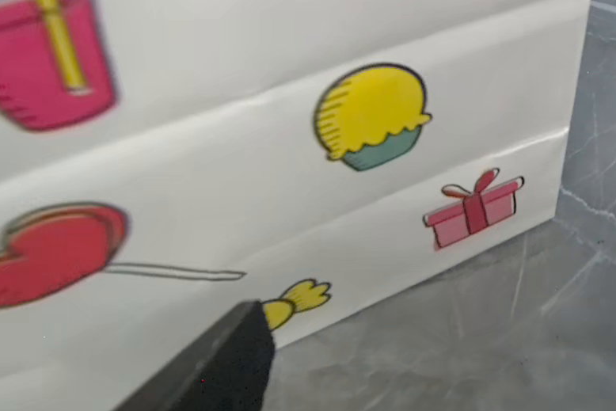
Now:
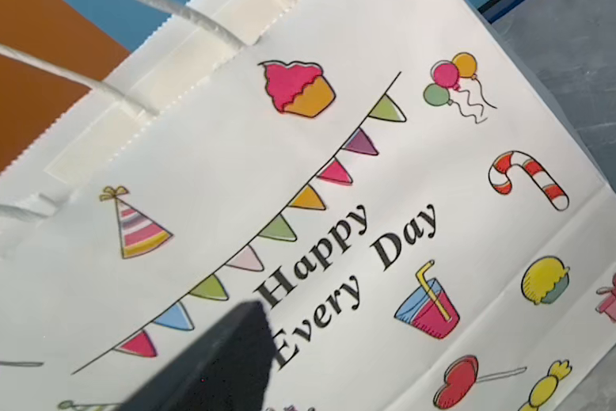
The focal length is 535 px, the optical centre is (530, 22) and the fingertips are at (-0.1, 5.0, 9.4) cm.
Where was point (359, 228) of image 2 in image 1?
out of view
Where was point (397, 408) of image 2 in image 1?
out of view
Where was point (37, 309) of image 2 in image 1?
out of view
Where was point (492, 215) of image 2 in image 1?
out of view
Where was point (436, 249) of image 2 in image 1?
out of view
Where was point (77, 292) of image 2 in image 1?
out of view
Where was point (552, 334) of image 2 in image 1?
[327, 230]
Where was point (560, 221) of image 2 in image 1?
[476, 5]
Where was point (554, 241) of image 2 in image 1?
[437, 42]
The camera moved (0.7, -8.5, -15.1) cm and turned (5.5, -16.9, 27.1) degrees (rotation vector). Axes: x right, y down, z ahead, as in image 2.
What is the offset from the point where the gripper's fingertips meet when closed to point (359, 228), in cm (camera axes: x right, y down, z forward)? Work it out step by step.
Match in image 1: out of view, so can't triangulate
Depth by eye ≈ 21.3 cm
Right of the camera ≈ -6.8 cm
Down from the camera ≈ 7.7 cm
From the fingertips = (right, down, depth) − fingertips = (-6.8, 7.7, 21.3) − (-0.1, 5.0, 9.4) = (-6.7, 2.7, 11.9) cm
Between the fingers? no
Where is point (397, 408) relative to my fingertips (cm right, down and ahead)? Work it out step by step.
Match in image 1: out of view, so can't triangulate
Depth by eye ≈ 24.9 cm
Right of the camera ≈ -6.2 cm
Down from the camera ≈ 16.8 cm
From the fingertips = (right, down, depth) − fingertips = (-6.2, 16.8, 24.9) − (-0.1, 5.0, 9.4) = (-6.1, 11.8, 15.5) cm
Between the fingers? no
